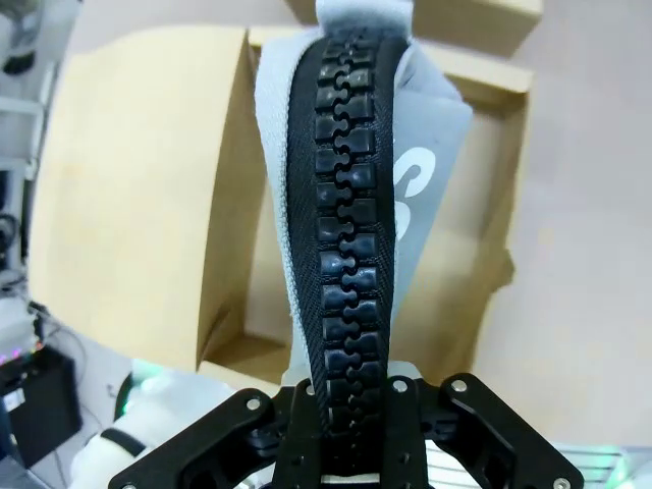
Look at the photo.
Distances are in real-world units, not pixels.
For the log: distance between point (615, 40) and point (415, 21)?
Around 20.3 centimetres.

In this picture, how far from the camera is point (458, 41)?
Around 25.4 centimetres.

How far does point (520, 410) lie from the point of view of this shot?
Around 29.0 centimetres.

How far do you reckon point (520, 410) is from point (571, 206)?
Around 18.8 centimetres.

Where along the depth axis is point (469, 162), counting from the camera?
Around 27.1 centimetres.

